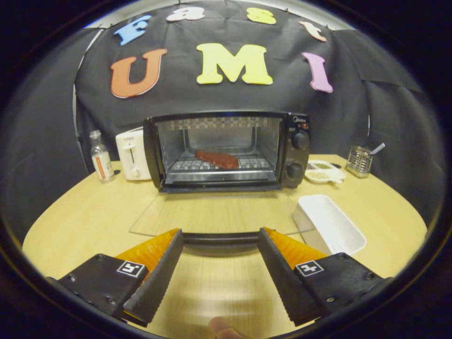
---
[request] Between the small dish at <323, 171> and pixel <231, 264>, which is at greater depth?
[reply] The small dish at <323, 171> is the farther one.
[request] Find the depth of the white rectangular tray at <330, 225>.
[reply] The white rectangular tray at <330, 225> sits about 195 mm away.
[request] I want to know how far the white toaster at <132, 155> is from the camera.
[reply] Maybe 359 mm.
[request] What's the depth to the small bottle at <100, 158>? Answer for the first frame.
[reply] 354 mm, roughly.
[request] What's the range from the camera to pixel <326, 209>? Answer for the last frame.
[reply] About 223 mm.
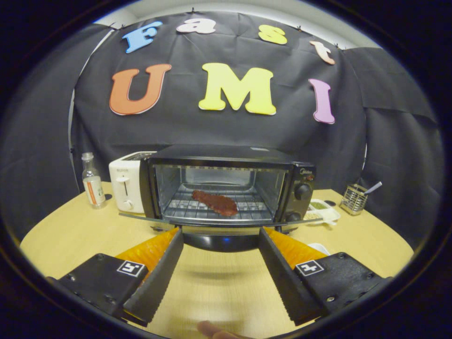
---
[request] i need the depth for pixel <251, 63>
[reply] I'd say 567 mm.
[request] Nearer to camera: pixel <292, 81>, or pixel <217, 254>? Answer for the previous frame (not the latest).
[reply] Pixel <217, 254> is closest.
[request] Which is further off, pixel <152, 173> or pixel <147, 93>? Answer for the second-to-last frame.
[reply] Pixel <147, 93> is more distant.
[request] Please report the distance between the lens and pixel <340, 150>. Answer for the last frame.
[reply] Around 701 mm.
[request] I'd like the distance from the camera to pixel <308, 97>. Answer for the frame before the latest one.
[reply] Somewhere near 596 mm.
